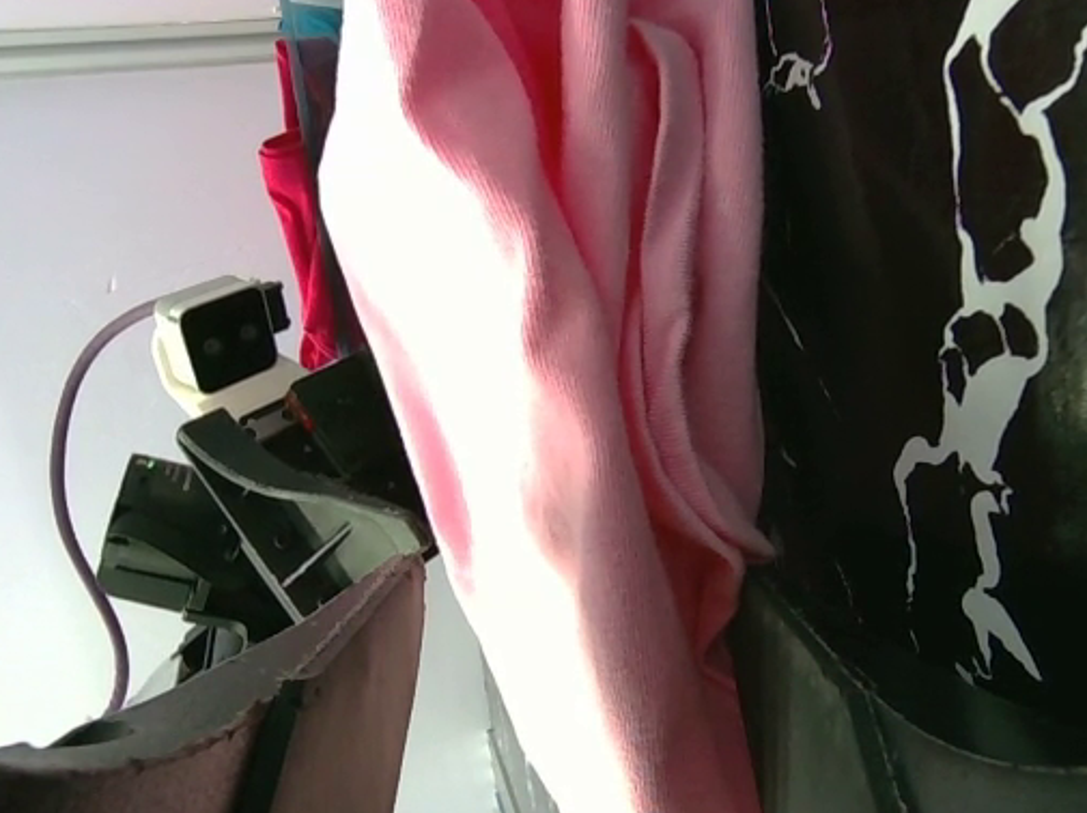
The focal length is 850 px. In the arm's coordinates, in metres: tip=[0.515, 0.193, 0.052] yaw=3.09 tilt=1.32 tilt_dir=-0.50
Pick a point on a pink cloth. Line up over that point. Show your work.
Pink cloth: pixel (543, 164)
Where the gripper would land: (573, 572)
Offset right in the image ≈ -0.003 m
Offset up in the image ≈ 0.068 m
Image right, in the arm's axes = (cos(yaw), sin(yaw)) = (cos(3.09), sin(3.09)) = (-0.999, 0.052)
Image up, in the arm's axes = (-sin(yaw), cos(yaw)) = (-0.052, -0.999)
Move = offset right × image right + offset up × image up = -0.003 × (-0.999, 0.052) + 0.068 × (-0.052, -0.999) = (-0.001, -0.068) m
New position = tip + move = (0.515, 0.193) + (-0.001, -0.068) = (0.514, 0.125) m
Length of the move = √((-0.001)² + (-0.068)²) = 0.068 m
Already lined up (within 0.02 m)? 0.068 ≥ 0.02, so no
